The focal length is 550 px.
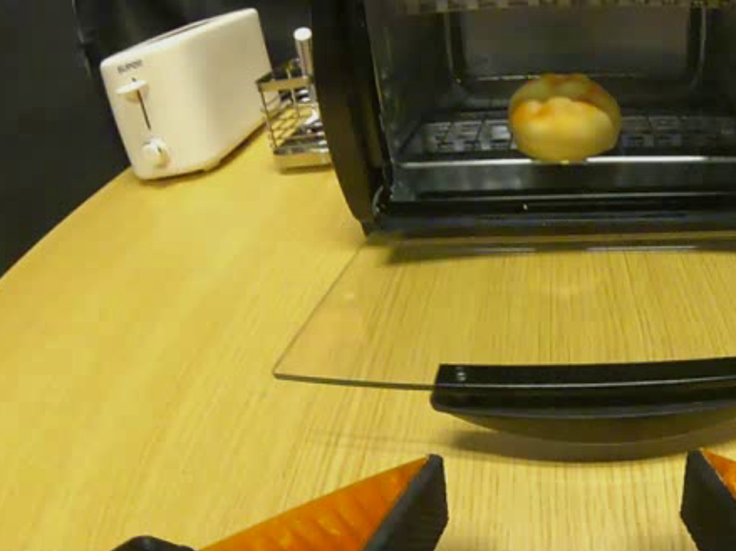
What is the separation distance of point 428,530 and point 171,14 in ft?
2.691

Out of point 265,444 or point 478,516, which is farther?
point 265,444

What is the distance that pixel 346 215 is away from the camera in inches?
15.74

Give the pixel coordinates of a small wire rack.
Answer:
(290, 116)

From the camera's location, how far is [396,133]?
1.075ft

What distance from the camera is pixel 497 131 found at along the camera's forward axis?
347 mm

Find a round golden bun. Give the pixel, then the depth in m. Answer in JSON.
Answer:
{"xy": [564, 116], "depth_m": 0.258}

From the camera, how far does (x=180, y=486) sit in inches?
9.14

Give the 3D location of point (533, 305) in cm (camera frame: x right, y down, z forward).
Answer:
(8.6, 1.8, 26.9)

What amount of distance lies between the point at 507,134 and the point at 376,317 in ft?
0.540

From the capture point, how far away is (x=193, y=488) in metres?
0.230

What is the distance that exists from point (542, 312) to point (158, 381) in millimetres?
226

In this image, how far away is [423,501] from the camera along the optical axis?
130 mm

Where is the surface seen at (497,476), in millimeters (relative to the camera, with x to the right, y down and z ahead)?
(46, 92, 198)

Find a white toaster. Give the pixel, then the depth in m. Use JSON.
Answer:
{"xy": [183, 89], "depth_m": 0.466}

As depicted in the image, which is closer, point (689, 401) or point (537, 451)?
point (689, 401)

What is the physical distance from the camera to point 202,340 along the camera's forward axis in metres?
0.316

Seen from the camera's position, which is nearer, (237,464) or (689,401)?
(689,401)

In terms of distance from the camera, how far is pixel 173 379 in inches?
11.57

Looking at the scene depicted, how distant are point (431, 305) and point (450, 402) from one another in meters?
0.104
